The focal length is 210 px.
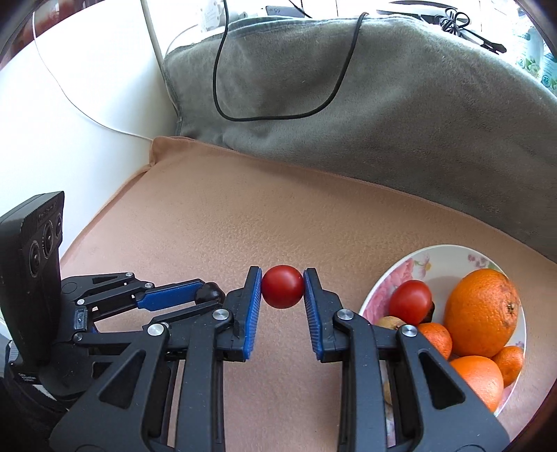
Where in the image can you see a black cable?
[214, 71]

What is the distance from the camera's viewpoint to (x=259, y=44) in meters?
0.166

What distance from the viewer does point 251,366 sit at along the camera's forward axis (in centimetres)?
13.9

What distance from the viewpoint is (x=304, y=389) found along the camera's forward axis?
12.2 centimetres

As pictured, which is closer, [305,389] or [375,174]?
[305,389]

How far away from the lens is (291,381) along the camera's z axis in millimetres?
128

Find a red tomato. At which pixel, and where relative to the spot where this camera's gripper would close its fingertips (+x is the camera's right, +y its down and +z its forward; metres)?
[282, 286], offset (0.000, -0.001, -0.016)

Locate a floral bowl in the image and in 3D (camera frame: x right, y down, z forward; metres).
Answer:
(411, 261), at (0.104, 0.032, 0.147)

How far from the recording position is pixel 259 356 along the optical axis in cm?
14.4

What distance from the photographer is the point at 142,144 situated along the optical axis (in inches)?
13.40

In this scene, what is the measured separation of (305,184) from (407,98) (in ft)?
0.509

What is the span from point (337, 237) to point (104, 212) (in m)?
0.393

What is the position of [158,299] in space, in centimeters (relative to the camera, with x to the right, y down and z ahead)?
(-9.2, 5.9, 13.6)

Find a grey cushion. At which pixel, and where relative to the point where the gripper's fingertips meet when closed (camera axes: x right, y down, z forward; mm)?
(383,104), offset (88, -138, 22)

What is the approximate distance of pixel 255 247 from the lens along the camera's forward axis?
8.38 inches

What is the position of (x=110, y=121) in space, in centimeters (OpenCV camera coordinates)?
(-30.1, -17.8, 26.1)

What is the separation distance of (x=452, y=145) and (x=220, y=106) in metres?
0.285

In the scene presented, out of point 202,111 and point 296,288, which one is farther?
point 202,111

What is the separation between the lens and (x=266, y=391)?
0.406 ft

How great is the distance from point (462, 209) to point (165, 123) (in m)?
0.512
